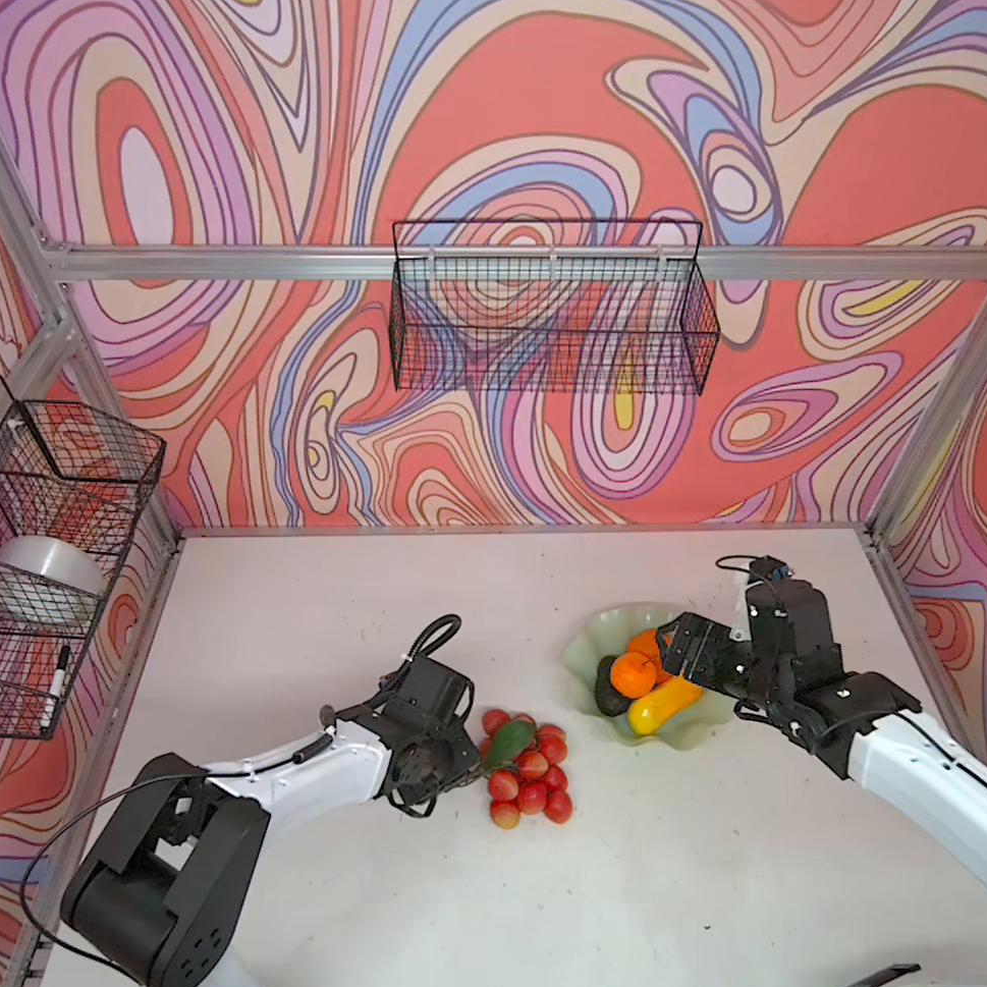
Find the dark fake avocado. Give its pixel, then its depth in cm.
(610, 702), 97.7 cm
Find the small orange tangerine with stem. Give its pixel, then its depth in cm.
(633, 676), 96.2 cm
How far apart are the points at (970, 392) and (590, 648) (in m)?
0.652
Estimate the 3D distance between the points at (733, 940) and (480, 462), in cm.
75.6
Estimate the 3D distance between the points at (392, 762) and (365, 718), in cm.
4.8
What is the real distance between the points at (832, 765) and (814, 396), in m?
0.697
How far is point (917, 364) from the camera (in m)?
1.065
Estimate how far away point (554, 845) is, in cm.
90.0
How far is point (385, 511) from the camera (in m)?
1.251
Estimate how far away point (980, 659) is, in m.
1.030
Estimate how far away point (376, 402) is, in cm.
110.4
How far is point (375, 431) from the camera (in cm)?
113.8
